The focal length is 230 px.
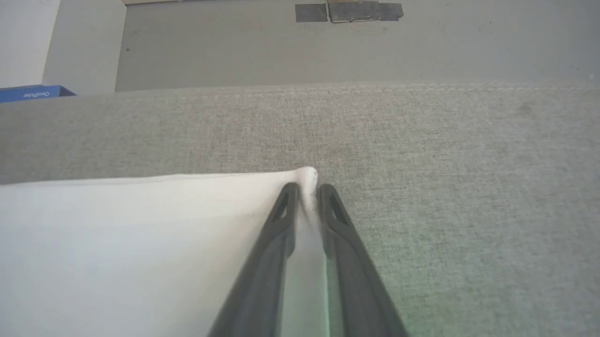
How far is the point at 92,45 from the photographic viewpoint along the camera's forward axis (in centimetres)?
43.8

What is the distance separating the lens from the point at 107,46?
47.7 cm

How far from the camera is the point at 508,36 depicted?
51.7 centimetres

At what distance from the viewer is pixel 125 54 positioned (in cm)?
50.9

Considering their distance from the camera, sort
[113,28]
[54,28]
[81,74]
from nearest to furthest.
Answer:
[54,28] < [81,74] < [113,28]

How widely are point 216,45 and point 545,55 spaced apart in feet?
2.490

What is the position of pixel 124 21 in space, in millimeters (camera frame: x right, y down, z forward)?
(-409, -345, 520)

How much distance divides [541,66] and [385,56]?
0.368 m

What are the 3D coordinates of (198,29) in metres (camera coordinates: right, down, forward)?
(-0.230, -0.316, 0.515)

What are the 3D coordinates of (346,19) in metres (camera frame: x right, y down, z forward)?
(0.105, -0.339, 0.517)

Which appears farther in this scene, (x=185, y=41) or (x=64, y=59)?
(x=185, y=41)

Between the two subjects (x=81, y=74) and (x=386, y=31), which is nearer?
(x=81, y=74)

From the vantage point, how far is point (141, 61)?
0.506 m

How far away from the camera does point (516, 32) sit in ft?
1.705

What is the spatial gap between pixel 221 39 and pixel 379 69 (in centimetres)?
35.6

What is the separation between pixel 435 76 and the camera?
50.1cm

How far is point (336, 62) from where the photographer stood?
1.648 ft

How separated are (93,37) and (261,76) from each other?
0.340m

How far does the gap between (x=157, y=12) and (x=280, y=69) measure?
12.79 inches

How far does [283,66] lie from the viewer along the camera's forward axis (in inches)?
19.72

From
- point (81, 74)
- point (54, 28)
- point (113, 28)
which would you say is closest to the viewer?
point (54, 28)

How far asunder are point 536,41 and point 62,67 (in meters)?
0.987
